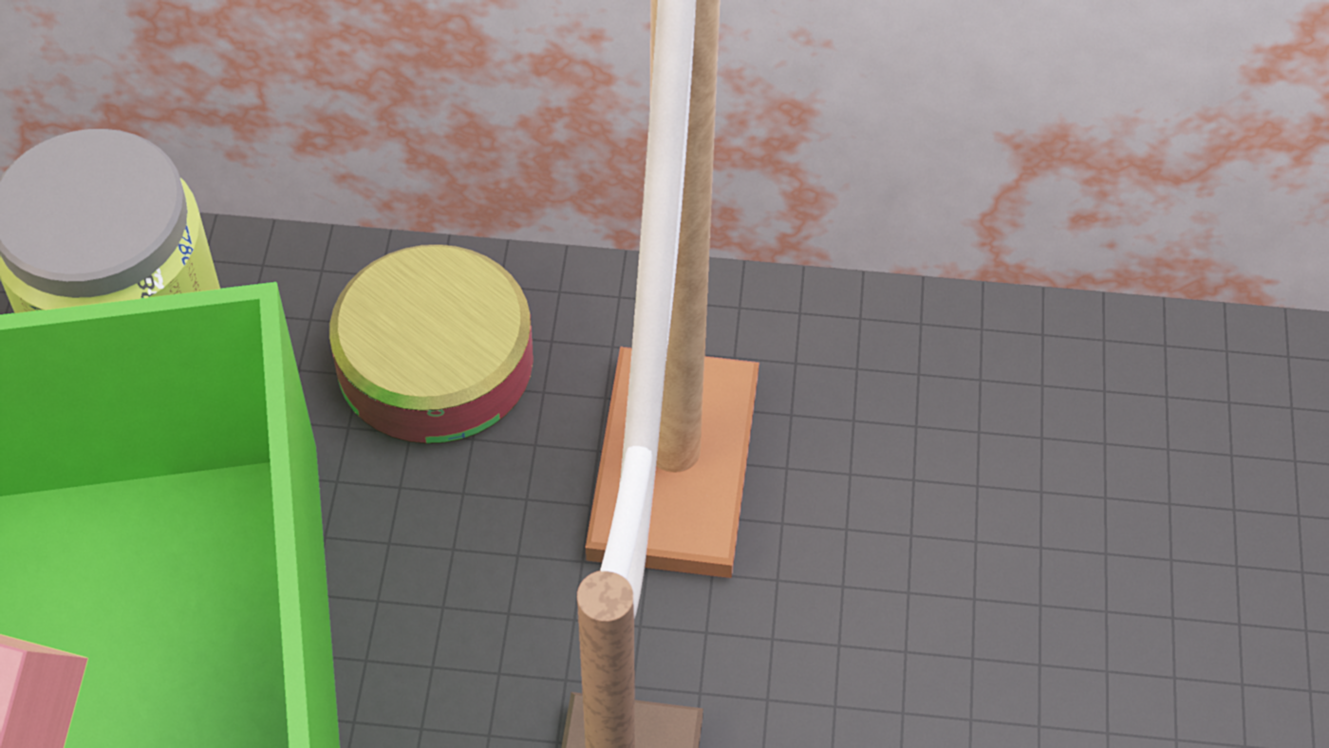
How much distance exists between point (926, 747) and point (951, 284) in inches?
8.85

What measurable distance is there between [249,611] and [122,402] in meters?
0.098

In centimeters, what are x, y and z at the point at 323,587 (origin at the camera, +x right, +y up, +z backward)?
(-13.6, -8.5, -87.2)

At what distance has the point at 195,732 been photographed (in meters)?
0.854

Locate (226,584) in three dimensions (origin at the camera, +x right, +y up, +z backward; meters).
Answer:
(-0.178, -0.086, -0.890)

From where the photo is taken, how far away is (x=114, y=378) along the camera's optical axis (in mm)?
853

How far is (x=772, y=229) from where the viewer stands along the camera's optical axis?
4.753 feet

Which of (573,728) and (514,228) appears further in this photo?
(514,228)

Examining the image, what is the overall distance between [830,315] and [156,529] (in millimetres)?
305

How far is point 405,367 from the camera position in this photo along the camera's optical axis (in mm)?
910

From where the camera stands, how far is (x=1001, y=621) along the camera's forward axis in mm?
887

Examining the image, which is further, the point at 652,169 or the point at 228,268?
the point at 228,268

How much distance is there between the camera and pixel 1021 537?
90.8 cm

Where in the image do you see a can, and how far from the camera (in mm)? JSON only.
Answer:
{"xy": [432, 344], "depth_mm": 916}

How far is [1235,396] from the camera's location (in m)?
0.947

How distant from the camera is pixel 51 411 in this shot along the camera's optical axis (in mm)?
866

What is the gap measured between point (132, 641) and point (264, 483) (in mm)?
86

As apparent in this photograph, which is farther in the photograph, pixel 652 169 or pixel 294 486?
pixel 294 486
